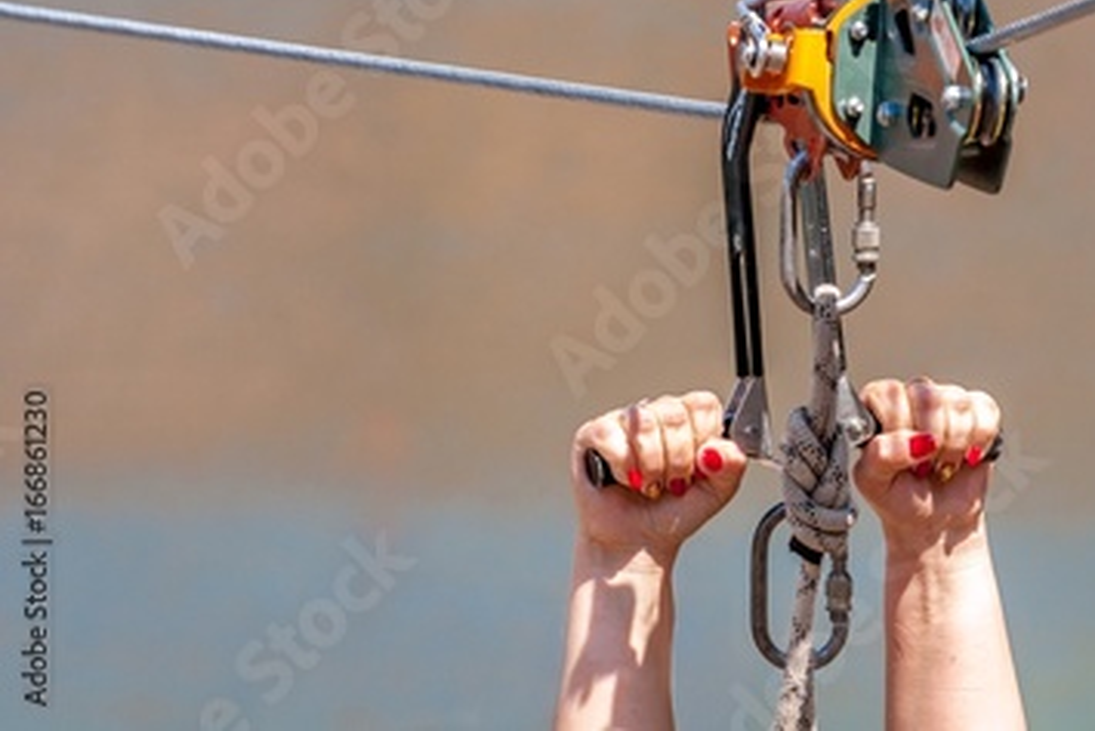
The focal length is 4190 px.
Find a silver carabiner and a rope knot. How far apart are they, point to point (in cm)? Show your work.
Silver carabiner: at (822, 232), depth ≈ 227.7 cm
Rope knot: at (818, 448), depth ≈ 229.8 cm
Offset in the image plane ≈ 11.8 cm
Depth offset = 229.8 − 227.7 = 2.1 cm
Straight-line distance = √(offset in the image plane² + depth offset²) = √(11.8² + 2.1²) = 12.0 cm
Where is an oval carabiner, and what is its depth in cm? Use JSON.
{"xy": [760, 596], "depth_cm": 233.7}
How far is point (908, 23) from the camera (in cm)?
220.2
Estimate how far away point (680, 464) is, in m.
2.35
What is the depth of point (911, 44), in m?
2.20
